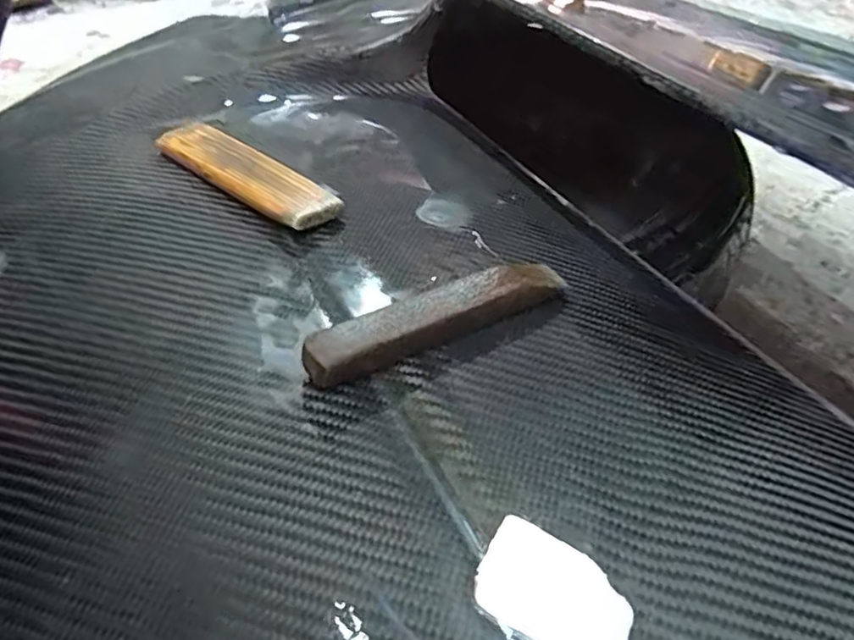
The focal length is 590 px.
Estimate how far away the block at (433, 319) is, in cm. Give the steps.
Opposite edges: (304, 368), (556, 272)
True size ≈ 12.2 cm
Size in the image = √((556 - 304)² + (368 - 272)²) = 270 px
Distance = focal length × true size / size in the image = 590 × 12.2 / 270 = 26.7 cm
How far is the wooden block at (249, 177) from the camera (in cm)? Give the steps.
Opposite edges: (169, 131), (330, 221)
True size ≈ 11.3 cm
Size in the image = √((330 - 169)² + (221 - 131)²) = 184 px
Distance = focal length × true size / size in the image = 590 × 11.3 / 184 = 36.2 cm
